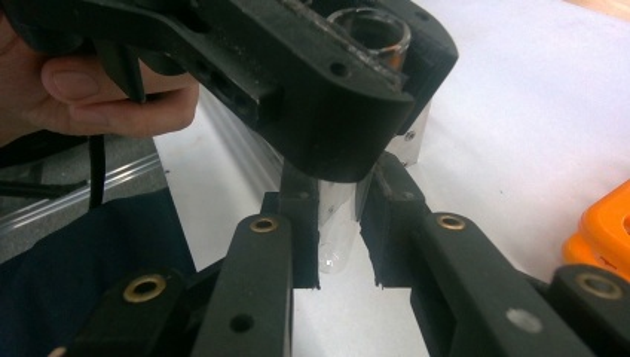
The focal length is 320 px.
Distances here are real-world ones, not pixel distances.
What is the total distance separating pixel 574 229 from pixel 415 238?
7.58 inches

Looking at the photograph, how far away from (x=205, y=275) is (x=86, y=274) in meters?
0.265

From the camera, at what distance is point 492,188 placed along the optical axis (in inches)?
9.17

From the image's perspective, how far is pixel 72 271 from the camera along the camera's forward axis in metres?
0.269

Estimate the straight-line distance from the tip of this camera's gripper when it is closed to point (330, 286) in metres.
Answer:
0.105

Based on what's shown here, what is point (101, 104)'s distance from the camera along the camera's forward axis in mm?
133

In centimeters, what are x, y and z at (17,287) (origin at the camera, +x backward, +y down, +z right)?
(-26.0, 8.8, -24.1)

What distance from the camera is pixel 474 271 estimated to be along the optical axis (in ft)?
0.194

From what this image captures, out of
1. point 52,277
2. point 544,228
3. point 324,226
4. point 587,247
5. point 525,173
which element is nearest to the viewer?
point 324,226

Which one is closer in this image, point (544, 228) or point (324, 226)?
point (324, 226)

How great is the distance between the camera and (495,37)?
0.353 m

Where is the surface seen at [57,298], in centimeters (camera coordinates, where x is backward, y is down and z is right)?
(-25.5, 9.5, -20.5)

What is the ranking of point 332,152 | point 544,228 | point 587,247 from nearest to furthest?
point 332,152
point 587,247
point 544,228

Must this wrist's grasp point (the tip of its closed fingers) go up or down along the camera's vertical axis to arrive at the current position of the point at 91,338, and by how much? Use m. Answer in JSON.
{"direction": "down", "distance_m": 0.016}

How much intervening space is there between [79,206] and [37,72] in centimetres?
122.2

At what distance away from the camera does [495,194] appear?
0.754 feet

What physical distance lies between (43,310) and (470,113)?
15.13 inches

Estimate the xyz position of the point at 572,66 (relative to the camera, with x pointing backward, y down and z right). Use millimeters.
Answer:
(-309, -109, 250)

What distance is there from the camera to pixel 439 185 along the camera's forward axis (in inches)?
9.42

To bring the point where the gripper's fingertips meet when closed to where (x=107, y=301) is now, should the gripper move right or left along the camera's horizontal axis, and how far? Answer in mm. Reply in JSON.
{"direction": "left", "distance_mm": 45}

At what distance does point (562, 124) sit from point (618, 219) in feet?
0.449

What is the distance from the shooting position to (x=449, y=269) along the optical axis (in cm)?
6.1

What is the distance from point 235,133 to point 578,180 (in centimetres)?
27.5

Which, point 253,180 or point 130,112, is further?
point 253,180

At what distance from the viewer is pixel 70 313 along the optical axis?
24.9 centimetres

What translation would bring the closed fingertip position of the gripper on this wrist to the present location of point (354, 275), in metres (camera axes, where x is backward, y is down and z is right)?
(-0.090, 0.052, 0.016)

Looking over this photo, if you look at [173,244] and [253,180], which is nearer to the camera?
[253,180]
